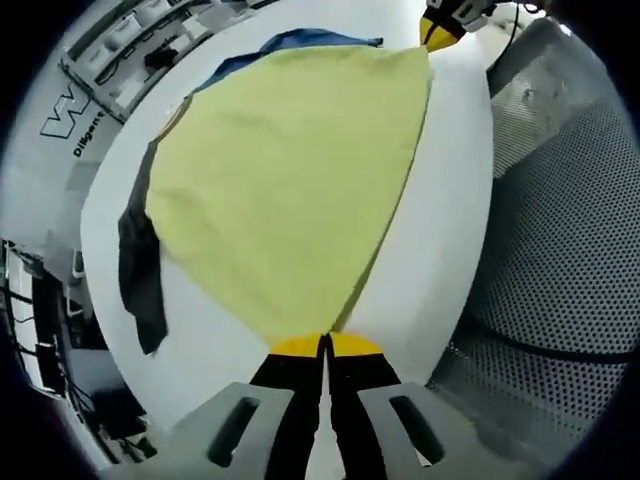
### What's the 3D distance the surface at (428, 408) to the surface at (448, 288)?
0.100 m

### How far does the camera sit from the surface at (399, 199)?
0.147 m

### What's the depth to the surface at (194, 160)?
0.240 m

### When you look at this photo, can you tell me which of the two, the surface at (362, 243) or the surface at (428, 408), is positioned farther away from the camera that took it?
the surface at (362, 243)

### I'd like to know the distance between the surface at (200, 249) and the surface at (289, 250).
0.100 m

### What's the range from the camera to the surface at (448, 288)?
0.127 m

